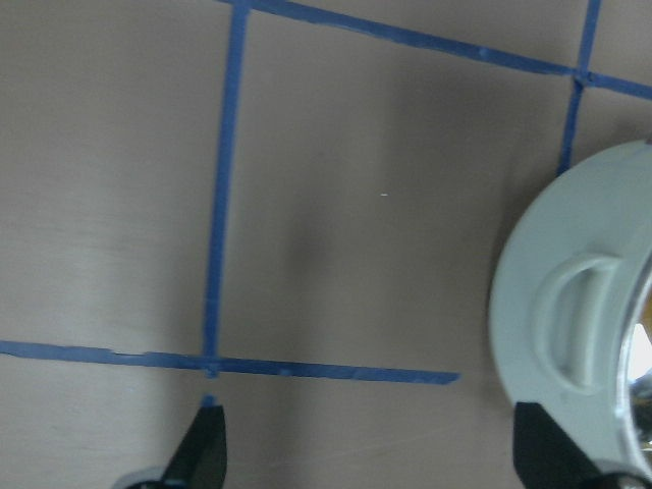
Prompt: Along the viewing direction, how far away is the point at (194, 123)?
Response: 30.2 cm

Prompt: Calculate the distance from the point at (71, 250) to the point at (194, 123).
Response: 11.1 cm

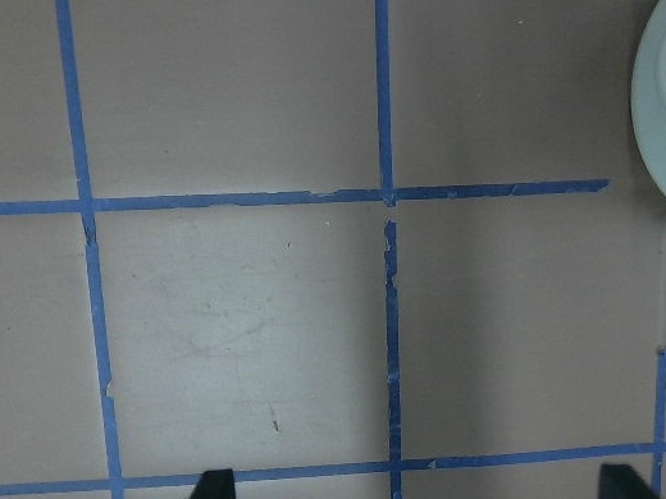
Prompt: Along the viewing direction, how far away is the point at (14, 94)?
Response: 46.6 cm

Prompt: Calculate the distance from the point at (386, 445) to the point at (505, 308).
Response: 15.7 cm

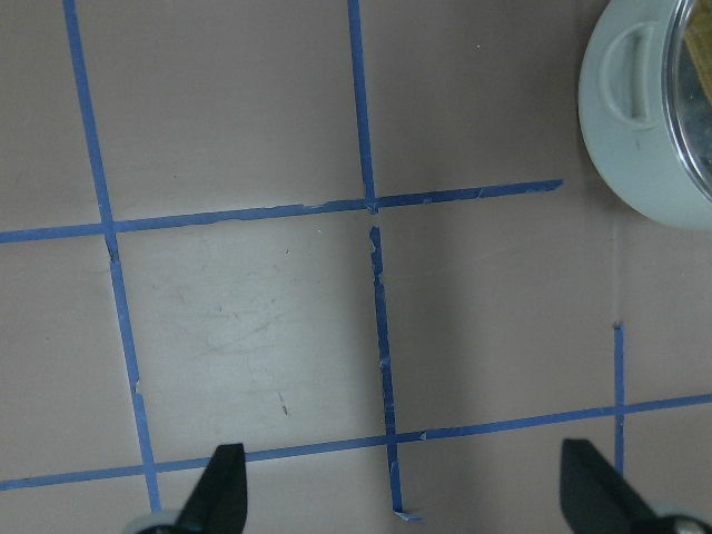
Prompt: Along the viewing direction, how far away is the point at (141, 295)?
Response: 47.5 cm

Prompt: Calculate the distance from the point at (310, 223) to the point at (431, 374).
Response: 19.0 cm

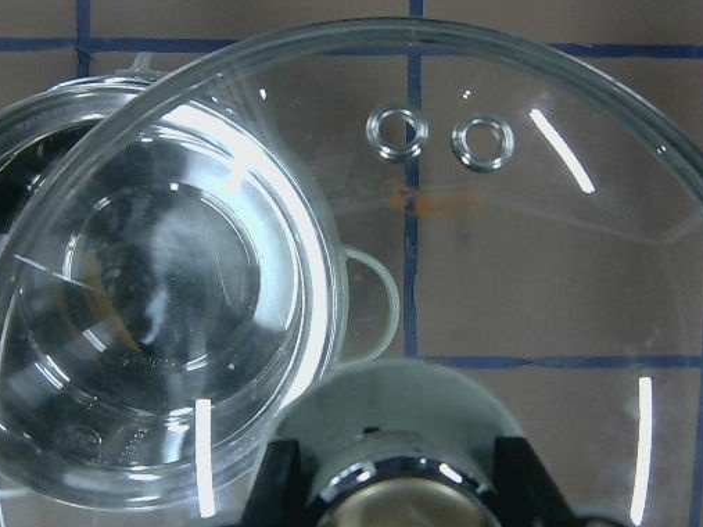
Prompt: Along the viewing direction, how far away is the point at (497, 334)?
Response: 49.7 cm

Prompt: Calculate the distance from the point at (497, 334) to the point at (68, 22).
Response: 39.1 cm

